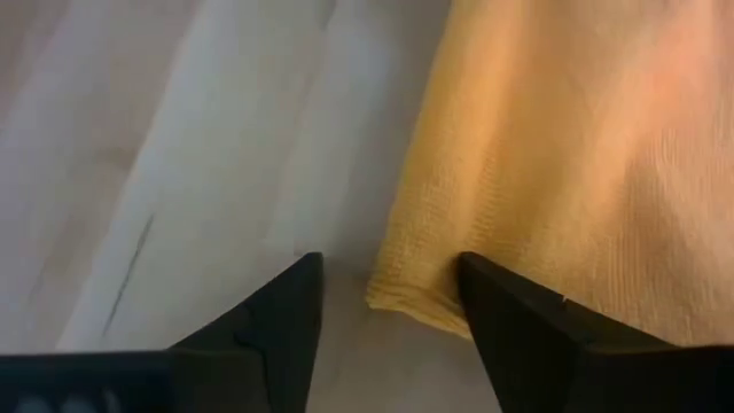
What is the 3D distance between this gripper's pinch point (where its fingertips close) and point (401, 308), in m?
0.011

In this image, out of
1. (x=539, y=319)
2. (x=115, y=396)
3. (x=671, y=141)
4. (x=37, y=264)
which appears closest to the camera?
(x=115, y=396)

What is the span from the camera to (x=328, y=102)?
0.395 feet

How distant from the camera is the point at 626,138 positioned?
0.122 metres

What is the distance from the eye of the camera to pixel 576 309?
7.1 centimetres

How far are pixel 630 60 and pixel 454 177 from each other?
0.250ft

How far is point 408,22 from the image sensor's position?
0.428 feet

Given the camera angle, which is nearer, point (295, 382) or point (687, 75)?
point (295, 382)

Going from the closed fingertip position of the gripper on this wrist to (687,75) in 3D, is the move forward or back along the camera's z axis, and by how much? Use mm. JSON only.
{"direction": "forward", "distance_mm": 21}

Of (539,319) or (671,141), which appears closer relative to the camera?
(539,319)

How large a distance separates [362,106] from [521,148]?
2.10 inches

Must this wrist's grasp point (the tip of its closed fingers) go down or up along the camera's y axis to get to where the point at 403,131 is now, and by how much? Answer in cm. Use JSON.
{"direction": "up", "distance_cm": 4.3}

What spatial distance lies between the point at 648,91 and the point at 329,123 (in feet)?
0.358

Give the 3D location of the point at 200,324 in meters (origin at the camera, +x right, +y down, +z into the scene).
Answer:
(-0.046, 0.032, 0.101)

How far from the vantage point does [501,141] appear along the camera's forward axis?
0.122 m

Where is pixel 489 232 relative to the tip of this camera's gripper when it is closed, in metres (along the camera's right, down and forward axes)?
(0.027, -0.011, 0.005)

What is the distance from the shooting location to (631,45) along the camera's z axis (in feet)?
0.413

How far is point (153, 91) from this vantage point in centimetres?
11.7

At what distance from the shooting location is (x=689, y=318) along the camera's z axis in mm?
111

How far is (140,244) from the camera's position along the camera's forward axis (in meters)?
0.105

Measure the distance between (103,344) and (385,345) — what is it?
0.075 m

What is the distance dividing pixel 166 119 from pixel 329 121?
50 millimetres

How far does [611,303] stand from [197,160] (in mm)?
132

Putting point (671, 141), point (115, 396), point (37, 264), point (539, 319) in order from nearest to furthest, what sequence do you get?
point (115, 396), point (539, 319), point (37, 264), point (671, 141)

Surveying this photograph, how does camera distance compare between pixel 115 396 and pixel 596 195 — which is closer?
pixel 115 396

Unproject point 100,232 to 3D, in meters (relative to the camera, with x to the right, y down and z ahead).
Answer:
(-0.076, 0.007, 0.105)

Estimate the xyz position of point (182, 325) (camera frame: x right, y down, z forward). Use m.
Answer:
(-0.050, 0.032, 0.100)
